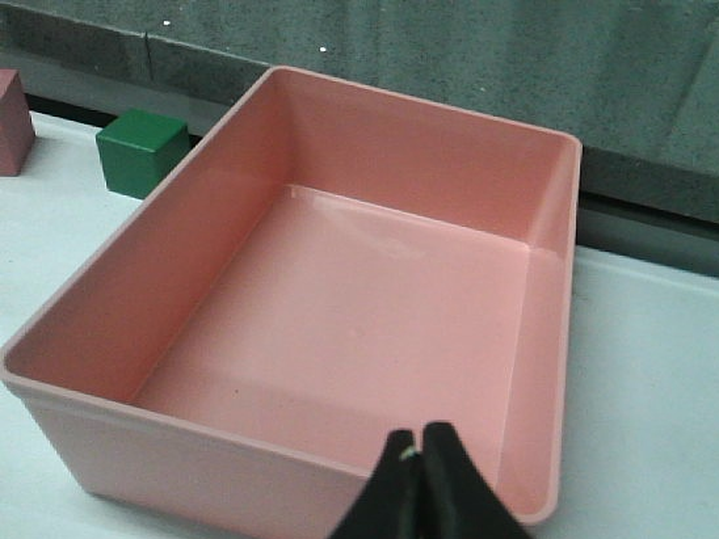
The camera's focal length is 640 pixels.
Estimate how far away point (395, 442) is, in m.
0.10
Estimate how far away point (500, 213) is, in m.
0.53
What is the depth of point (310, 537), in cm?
31.1
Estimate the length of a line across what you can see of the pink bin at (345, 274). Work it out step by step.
Actual size ≈ 23.9 cm
Opposite edges: (90, 259), (564, 372)
Size in the image = √((564 − 90)² + (372 − 259)²) = 487 px
